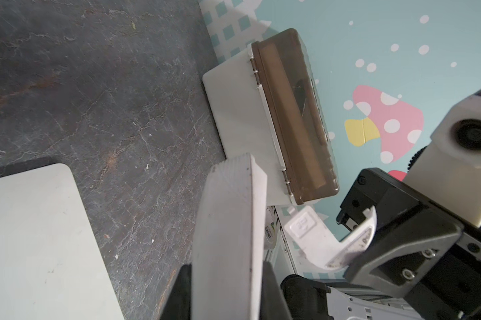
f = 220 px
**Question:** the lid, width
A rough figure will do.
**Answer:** 4 inches

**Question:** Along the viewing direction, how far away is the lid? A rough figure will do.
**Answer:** 17 inches

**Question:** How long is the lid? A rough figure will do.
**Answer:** 12 inches

